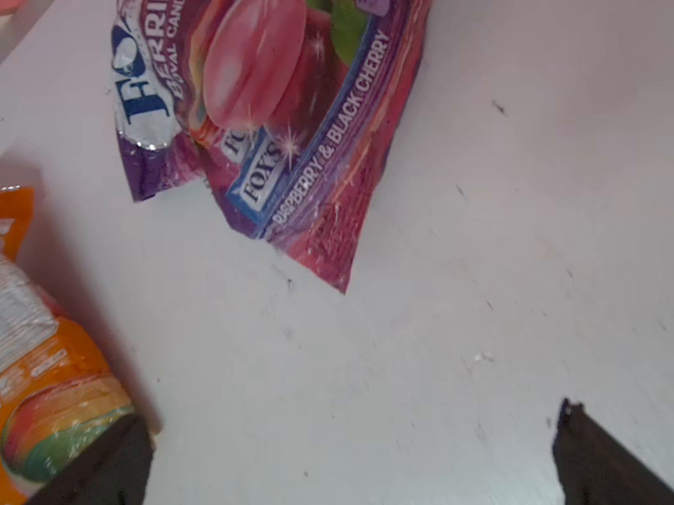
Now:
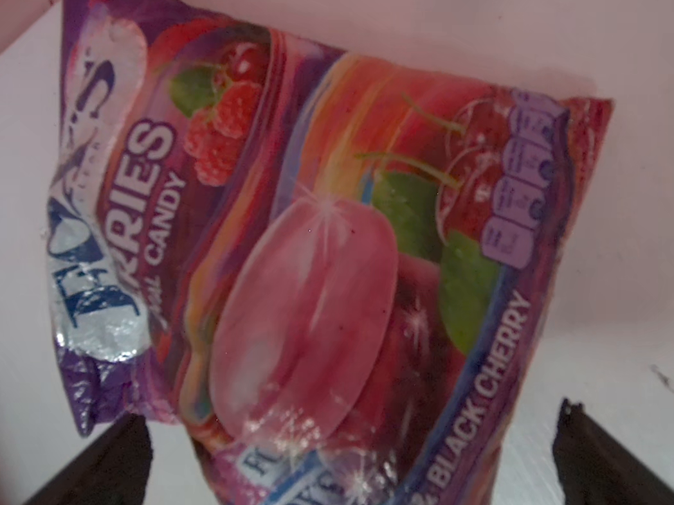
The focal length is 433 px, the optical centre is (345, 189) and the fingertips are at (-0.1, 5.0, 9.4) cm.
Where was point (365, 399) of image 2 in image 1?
[289, 90]
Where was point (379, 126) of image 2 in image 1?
out of view
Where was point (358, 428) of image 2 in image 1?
[286, 108]
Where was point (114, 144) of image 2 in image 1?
out of view
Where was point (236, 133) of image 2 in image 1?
out of view
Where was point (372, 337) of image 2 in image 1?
[292, 55]
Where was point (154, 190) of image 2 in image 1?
out of view
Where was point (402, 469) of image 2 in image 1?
[312, 131]
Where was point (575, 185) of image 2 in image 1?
out of view
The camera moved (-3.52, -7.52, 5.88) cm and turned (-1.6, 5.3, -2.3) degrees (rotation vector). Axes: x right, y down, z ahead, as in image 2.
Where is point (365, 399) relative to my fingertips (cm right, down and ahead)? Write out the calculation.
Match in image 1: (289, 90)
Lens distortion: small
With the camera's turn undone = (289, 90) rotated by (1.6, -5.3, 2.3) degrees = (252, 72)
Disparity in y = 72 - 399 = -327 px
Pixels from centre = 72 - 189 = -117 px
Depth = (focal length * move down - pixels from centre * move ahead) / disparity = (433 * (-7.52) - (-117) * 5.88) / (-327) = (-3256.16 - (-687.96)) / (-327) = -2568.2 / (-327) = 7.9 cm
Right of the camera: about 0.4 cm
Down from the camera: about 3.6 cm
Offset = (right, down, depth) - fingertips = (0.4, 3.6, 7.9) - (-0.1, 5.0, 9.4) = (0.5, -1.4, -1.5) cm
Between the fingers? no
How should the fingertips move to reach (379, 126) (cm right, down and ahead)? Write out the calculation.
Match in image 1: out of view, so can't triangulate
Depth: about 9.3 cm
Right of the camera = (x - centre x) * depth / focal length = (379 - 345) * 9.3 / 433 = 0.7 cm
Down from the camera = (y - centre y) * depth / focal length = (126 - 189) * 9.3 / 433 = -1.4 cm
Offset = (right, down, depth) - fingertips = (0.7, -1.4, 9.3) - (-0.1, 5.0, 9.4) = (0.8, -6.4, -0.1) cm
Between the fingers? no
